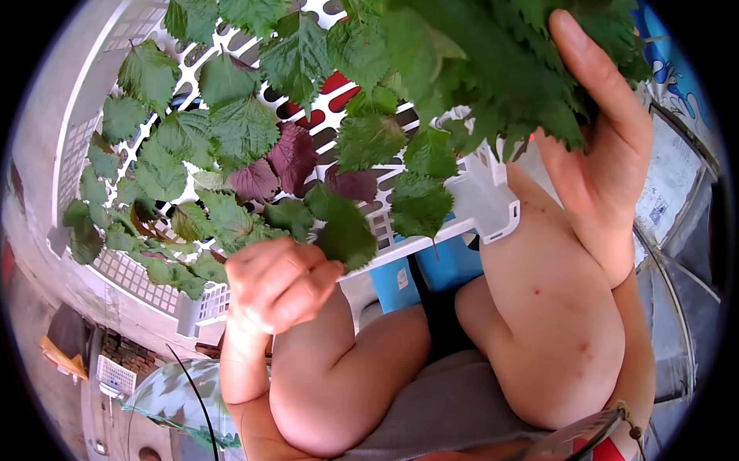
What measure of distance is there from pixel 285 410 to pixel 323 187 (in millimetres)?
254

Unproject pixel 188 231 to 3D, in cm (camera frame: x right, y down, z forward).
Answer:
(-23.5, 0.0, 24.3)

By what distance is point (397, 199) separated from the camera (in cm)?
26.8

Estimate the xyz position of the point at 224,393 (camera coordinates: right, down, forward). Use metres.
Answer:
(-0.211, 0.237, 0.236)

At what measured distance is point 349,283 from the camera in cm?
93.4

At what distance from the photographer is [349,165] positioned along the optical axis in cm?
23.3

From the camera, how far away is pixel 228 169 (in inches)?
7.57

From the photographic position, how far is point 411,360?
0.940ft

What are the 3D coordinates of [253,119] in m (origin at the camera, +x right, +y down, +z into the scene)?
(-0.103, -0.100, 0.176)

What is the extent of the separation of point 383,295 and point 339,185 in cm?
44.8

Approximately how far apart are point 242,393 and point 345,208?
283 millimetres

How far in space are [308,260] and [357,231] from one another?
0.191 feet

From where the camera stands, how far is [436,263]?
458mm

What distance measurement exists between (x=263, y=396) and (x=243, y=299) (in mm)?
201

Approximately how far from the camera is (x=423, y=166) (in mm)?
249

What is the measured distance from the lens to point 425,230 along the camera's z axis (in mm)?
237

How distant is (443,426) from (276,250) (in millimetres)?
221

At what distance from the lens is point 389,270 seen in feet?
2.05
